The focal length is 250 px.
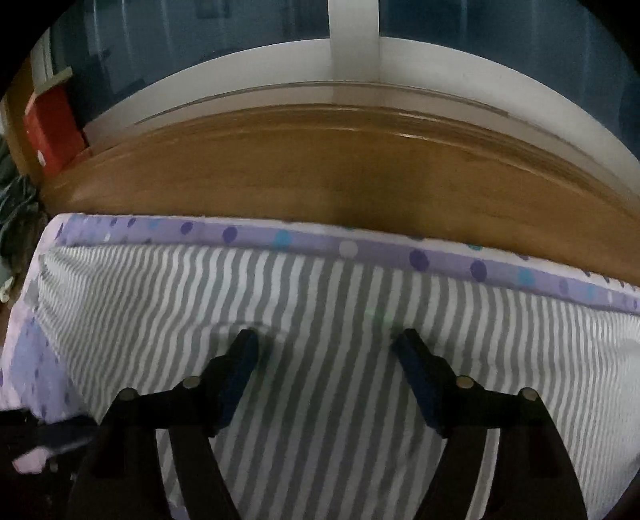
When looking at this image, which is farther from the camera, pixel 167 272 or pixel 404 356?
pixel 167 272

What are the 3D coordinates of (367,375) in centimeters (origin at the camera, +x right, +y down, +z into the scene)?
(2.2, 5.2, 11.1)

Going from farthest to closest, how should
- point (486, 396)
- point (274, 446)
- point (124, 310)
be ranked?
point (124, 310) → point (274, 446) → point (486, 396)

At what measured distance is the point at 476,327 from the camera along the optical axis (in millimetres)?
113

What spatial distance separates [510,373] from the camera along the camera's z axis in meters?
0.096

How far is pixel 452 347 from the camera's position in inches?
4.39

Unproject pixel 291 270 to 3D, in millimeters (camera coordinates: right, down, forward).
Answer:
(-17, 1, 138)

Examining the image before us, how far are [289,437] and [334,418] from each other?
0.024m

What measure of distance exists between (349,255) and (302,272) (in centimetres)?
3.1

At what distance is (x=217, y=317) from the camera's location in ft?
0.427

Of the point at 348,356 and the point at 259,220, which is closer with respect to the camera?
the point at 348,356

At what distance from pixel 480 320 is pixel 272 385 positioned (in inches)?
4.56

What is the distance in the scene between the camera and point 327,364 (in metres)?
0.115

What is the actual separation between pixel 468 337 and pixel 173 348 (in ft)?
0.545

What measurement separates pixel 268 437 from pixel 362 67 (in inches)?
12.11

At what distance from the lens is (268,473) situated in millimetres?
86

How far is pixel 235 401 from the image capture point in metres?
0.079

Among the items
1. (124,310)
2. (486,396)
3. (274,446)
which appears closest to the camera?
(486,396)

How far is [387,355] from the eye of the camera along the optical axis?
11.6 cm

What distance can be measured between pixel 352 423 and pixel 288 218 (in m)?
0.129

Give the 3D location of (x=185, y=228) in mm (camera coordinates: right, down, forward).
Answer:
(-108, -33, 171)

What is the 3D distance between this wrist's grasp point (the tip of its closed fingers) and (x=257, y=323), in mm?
37

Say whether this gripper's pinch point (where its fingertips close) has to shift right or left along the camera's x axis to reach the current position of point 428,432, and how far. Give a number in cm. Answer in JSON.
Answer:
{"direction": "right", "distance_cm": 5.1}

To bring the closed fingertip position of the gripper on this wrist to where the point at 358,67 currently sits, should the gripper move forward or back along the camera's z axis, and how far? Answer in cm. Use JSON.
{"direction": "forward", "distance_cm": 5.6}

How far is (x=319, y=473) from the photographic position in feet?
0.281

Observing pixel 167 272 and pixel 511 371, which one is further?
pixel 167 272

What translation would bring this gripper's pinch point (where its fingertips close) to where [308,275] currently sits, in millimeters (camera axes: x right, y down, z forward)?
(-8, -33, 8)
